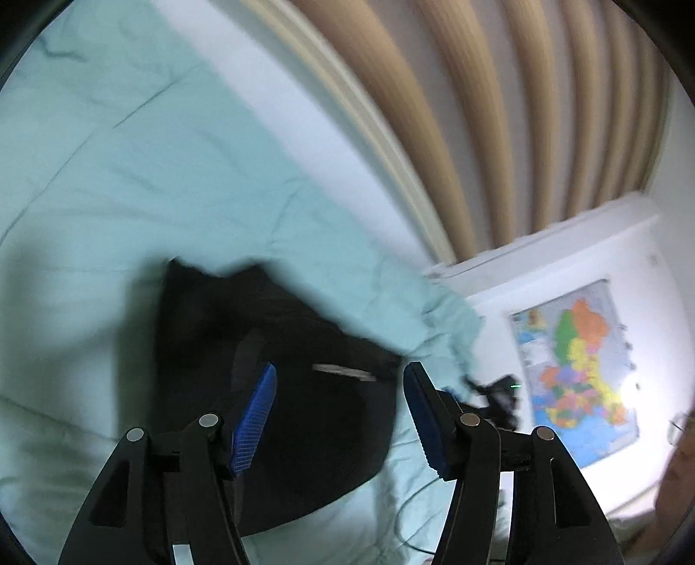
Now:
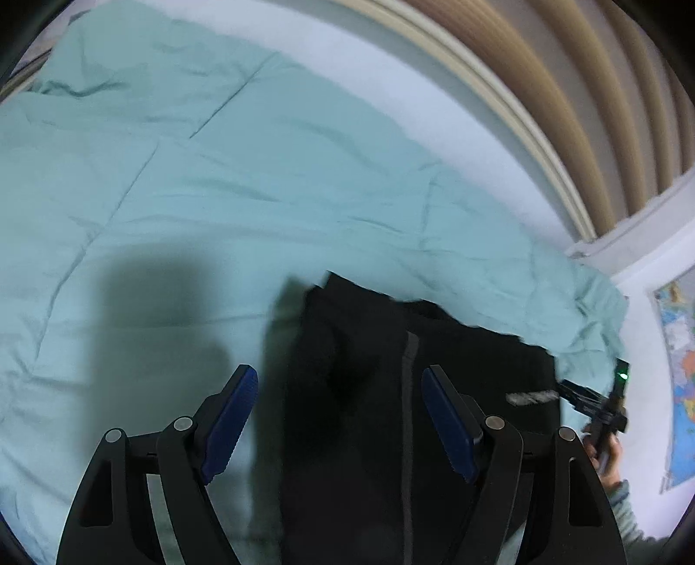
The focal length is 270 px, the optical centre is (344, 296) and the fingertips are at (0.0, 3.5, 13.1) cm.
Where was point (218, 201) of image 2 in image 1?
[123, 186]
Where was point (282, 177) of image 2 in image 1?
[171, 174]
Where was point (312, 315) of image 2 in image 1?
[174, 291]
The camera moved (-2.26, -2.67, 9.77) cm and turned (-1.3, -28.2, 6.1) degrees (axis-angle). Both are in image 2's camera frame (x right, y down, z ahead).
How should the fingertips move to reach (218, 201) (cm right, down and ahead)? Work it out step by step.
Match in image 1: (123, 186)
Lens distortion: too large to triangulate
Depth by eye ~ 21.2 cm
Right of the camera ~ -11.4 cm
Down from the camera ~ -8.6 cm
Offset = (right, down, depth) - fingertips = (-11.4, -8.6, 21.2) - (0.0, 3.5, 13.1) = (-11.4, -12.1, 8.1) cm
Is that point where the fingertips would close? no
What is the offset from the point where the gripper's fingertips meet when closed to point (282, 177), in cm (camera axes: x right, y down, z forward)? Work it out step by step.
Match in image 1: (171, 174)
Lens distortion: too large to triangulate
Depth by eye ~ 26.3 cm
Right of the camera ~ -6.7 cm
Down from the camera ~ -12.7 cm
Offset = (right, down, depth) - fingertips = (-6.7, -12.7, 26.3) - (0.0, 3.5, 13.1) = (-6.7, -16.2, 13.2) cm
Is that point where the fingertips would close? no
